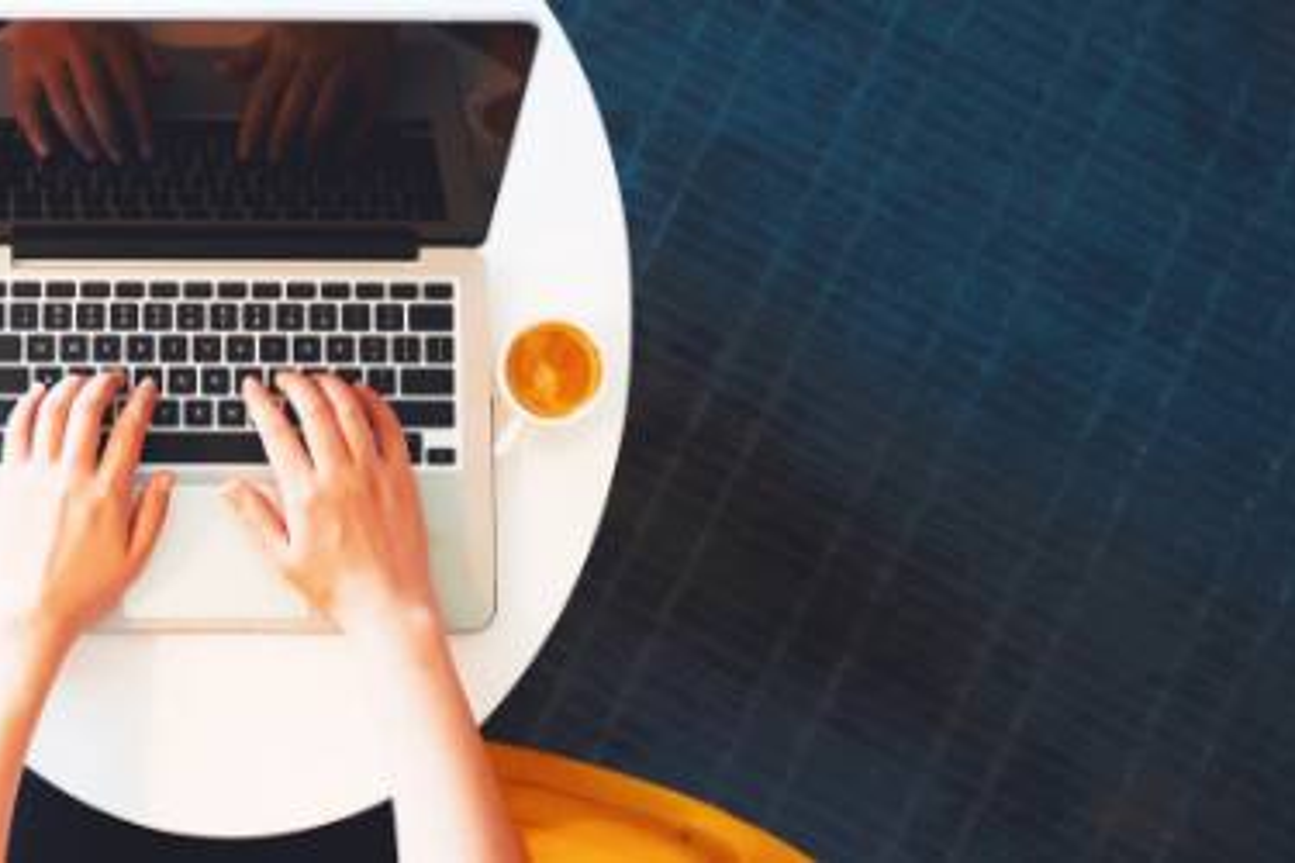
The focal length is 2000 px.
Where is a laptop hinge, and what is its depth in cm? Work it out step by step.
Position in the image: (212, 243)
Opposite edges: (15, 243), (416, 243)
Size in pixels = 416 − 15 = 401 px
Real size ≈ 22.4 cm
Distance = focal length × real size / size in pixels = 2000 × 22.4 / 401 = 111.7 cm
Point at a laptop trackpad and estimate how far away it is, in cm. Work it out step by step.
Position in the image: (208, 571)
Opposite edges: (139, 574), (302, 595)
Size in pixels = √((302 − 139)² + (595 − 574)²) = 164 px
Real size ≈ 9.3 cm
Distance = focal length × real size / size in pixels = 2000 × 9.3 / 164 = 113.4 cm
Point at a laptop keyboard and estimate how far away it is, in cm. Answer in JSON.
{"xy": [215, 353], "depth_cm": 114.1}
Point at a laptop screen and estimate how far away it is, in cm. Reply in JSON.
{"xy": [222, 122], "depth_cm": 101.9}
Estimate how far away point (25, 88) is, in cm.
100.1
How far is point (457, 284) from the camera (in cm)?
115.6
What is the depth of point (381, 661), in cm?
112.4
